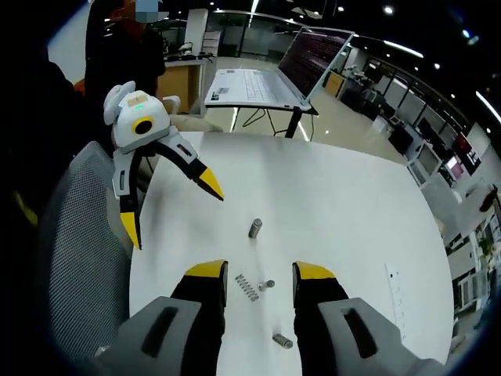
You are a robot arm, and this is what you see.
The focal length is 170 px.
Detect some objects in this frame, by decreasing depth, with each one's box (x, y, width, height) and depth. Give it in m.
- wooden desk: [325, 72, 19, 25]; 3.621 m
- wooden desk: [157, 60, 58, 57]; 1.568 m
- silver laptop: [204, 27, 149, 83]; 0.345 m
- small metal cylinder: [248, 219, 14, 19]; 0.260 m
- metal spring: [235, 274, 24, 28]; 0.238 m
- small metal cylinder: [258, 280, 17, 11]; 0.227 m

